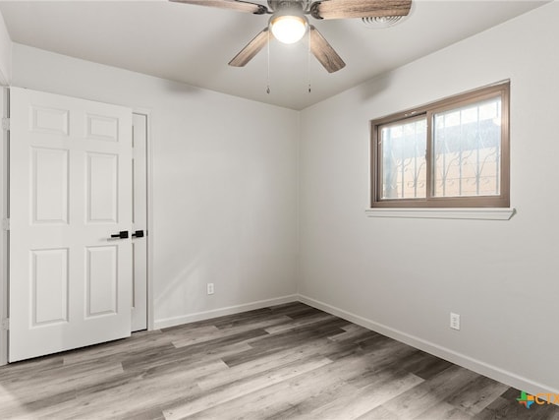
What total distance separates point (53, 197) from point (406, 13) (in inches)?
112

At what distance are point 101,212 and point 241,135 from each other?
5.61ft

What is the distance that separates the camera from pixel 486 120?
7.99 ft

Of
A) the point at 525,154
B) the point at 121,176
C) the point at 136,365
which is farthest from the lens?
the point at 121,176

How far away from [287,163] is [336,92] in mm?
1064

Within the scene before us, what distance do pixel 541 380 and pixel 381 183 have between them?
75.9 inches

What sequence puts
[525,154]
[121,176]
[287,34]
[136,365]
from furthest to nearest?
[121,176] > [136,365] > [525,154] > [287,34]

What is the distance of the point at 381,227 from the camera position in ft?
10.4

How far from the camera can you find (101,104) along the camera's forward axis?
293 centimetres

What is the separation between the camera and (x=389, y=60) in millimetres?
2825

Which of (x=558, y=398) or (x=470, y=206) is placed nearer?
(x=558, y=398)

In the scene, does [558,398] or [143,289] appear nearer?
[558,398]

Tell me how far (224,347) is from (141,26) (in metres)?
2.61

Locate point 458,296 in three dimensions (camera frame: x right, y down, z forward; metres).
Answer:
(1.39, 0.67, 2.54)

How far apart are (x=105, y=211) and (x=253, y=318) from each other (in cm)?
186

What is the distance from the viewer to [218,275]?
146 inches

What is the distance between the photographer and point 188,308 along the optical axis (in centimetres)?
351

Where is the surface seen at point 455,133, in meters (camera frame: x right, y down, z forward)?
(1.43, -0.62, 2.64)

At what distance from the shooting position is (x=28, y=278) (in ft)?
8.64

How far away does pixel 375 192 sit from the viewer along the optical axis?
329cm

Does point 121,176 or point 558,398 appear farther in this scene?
point 121,176

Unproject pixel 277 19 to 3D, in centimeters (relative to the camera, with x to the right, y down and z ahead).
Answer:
(-1, -100, 172)

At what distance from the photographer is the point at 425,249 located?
2768 mm
